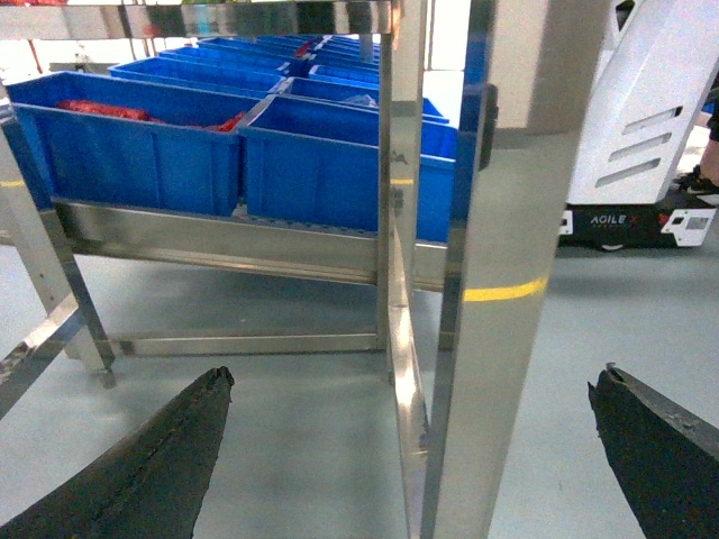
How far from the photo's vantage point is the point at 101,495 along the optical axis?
66 millimetres

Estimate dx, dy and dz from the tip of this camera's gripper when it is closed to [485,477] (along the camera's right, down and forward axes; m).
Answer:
(0.060, 0.092, 0.158)

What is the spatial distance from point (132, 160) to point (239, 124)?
203mm

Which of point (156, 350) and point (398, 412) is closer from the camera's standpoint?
point (398, 412)

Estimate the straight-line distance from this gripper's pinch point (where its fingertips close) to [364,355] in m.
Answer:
0.874

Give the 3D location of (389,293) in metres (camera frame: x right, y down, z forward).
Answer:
(0.040, 0.024, 0.774)

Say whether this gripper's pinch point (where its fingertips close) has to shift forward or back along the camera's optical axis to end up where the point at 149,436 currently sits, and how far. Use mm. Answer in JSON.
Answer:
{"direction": "back", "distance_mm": 23}

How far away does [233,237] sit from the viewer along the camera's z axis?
0.838 meters

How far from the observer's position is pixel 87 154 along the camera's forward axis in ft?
2.620

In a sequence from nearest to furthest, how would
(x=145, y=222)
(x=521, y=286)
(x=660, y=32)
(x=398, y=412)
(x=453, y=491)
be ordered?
(x=521, y=286) < (x=453, y=491) < (x=398, y=412) < (x=145, y=222) < (x=660, y=32)

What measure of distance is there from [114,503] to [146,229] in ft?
2.801

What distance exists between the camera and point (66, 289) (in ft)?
2.490

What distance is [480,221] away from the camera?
0.586 feet

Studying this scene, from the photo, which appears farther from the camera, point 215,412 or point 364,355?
point 364,355

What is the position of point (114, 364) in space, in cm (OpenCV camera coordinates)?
(-52.5, 17.7, 93.6)

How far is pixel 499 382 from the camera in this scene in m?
0.221

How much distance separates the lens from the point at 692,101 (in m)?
1.189

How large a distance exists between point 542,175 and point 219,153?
2.425ft

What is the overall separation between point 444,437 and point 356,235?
2.106 feet

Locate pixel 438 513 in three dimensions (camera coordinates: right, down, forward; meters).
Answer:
(0.045, 0.145, 0.276)

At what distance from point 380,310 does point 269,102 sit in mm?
523

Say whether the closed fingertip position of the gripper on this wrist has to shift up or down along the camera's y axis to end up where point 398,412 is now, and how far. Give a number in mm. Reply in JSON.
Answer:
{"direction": "down", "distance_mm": 152}

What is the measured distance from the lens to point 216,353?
0.913m

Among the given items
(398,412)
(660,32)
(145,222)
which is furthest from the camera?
(660,32)

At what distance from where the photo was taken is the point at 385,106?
0.683 metres

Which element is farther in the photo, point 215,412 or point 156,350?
point 156,350

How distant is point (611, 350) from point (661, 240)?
581mm
